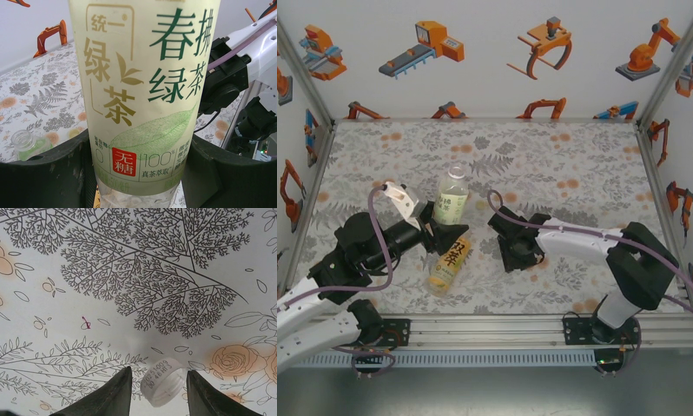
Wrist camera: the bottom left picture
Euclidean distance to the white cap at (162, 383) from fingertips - 1.4 cm
